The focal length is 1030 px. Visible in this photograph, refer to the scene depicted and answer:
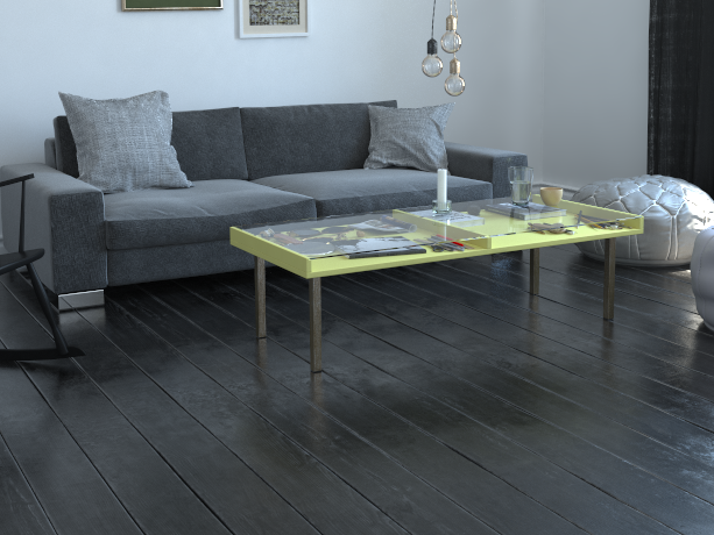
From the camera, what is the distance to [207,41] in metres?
5.33

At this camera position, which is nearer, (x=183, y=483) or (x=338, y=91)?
(x=183, y=483)

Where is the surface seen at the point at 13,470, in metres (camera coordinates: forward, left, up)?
(2.62, 0.88, -0.52)

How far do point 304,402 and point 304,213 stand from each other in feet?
4.95

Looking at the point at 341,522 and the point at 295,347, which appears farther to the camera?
the point at 295,347

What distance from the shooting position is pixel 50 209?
394cm

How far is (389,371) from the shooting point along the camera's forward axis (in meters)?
3.39

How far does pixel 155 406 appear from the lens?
121 inches

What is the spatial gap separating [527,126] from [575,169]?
1.37 feet

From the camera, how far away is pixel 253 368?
342 cm

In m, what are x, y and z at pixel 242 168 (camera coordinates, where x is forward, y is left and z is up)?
(5.11, 0.57, 0.50)

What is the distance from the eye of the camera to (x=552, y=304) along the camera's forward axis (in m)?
4.21

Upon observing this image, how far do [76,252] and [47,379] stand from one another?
33.9 inches

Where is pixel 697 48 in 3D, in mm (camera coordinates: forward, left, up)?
(5283, -1722, 1119)

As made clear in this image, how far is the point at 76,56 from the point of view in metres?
4.99

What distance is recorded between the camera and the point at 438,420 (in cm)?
298

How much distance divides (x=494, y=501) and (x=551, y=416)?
0.59 m

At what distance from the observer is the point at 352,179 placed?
485 cm

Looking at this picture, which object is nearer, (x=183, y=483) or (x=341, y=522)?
(x=341, y=522)

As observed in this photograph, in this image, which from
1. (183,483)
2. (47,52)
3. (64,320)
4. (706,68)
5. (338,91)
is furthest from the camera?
(338,91)

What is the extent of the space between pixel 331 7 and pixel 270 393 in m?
3.09

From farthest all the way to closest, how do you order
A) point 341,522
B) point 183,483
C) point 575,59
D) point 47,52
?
1. point 575,59
2. point 47,52
3. point 183,483
4. point 341,522

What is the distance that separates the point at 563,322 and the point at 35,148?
2.70 metres
